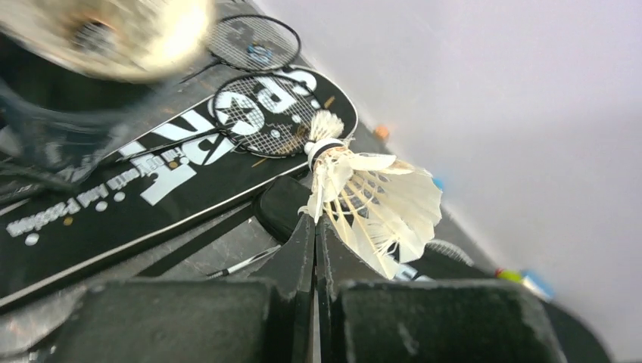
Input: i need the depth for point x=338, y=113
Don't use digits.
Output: seventy centimetres
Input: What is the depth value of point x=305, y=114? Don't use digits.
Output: sixty-seven centimetres
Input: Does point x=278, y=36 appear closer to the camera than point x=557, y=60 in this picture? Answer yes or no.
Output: no
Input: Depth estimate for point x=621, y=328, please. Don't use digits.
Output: fifty-eight centimetres
